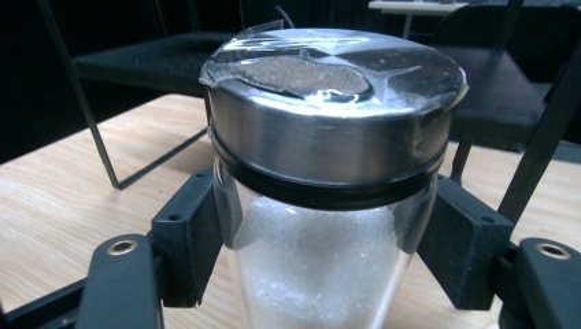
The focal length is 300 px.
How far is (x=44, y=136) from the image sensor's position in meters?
1.038

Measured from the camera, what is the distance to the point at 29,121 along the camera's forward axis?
987mm

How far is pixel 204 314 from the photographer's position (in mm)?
211

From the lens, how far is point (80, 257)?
0.253 meters

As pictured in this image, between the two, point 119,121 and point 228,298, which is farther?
point 119,121

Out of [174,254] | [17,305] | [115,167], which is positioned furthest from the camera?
[115,167]

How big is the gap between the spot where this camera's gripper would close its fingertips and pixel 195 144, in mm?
336

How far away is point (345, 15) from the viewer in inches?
75.76

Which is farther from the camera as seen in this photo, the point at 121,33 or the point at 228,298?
the point at 121,33

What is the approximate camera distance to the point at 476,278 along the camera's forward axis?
7.0 centimetres

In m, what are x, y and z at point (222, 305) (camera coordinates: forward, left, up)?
(0.217, 0.049, -0.103)

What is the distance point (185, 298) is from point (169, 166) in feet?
1.059

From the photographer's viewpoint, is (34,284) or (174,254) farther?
(34,284)

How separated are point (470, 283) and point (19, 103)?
1.293 meters

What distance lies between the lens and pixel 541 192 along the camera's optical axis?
12.76 inches

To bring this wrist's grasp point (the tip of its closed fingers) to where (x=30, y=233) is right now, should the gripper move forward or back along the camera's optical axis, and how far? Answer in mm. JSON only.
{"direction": "forward", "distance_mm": 163}

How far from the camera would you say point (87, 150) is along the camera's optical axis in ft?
1.324

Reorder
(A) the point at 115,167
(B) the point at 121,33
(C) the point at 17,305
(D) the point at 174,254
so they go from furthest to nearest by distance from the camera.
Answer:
(B) the point at 121,33 > (A) the point at 115,167 > (C) the point at 17,305 > (D) the point at 174,254

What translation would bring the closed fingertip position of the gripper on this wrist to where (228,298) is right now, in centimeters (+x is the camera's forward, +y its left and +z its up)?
(10.9, 5.5, -9.3)

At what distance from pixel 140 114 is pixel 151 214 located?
271mm

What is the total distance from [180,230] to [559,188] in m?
0.419

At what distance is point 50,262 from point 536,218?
44.6 cm

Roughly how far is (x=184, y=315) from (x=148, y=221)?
0.113 m

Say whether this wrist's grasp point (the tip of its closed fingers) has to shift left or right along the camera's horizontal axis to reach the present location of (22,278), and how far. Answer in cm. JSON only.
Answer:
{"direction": "left", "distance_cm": 22.1}

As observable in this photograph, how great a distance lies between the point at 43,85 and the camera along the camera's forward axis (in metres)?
1.007

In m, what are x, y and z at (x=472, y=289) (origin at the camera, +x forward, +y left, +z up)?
(0.071, -0.044, -0.030)

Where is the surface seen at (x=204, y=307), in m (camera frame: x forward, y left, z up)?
(0.215, 0.062, -0.104)
